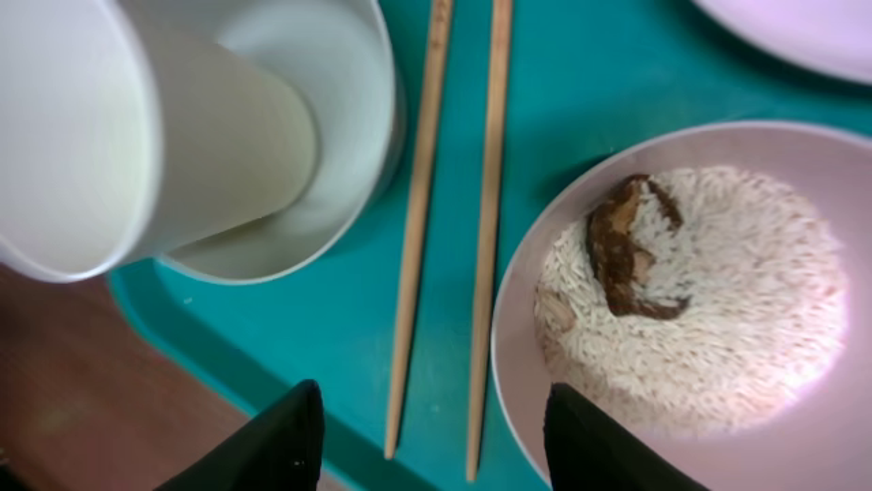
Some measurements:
Query: How far away is the brown scrap located at (627, 253) from the hand's fingertips? Use inches.
Result: ~2.9in.
Query: Range to the pink dish located at (831, 172)? Use inches.
Result: ~4.4in.
Query: To grab the pink dish located at (831, 172), do I steer left or right?
Result: Right.
Query: wrist cam: the pink dish located at (831, 172) above or below the jaws' center line, how far
Use inches.
Result: 1.6in up.
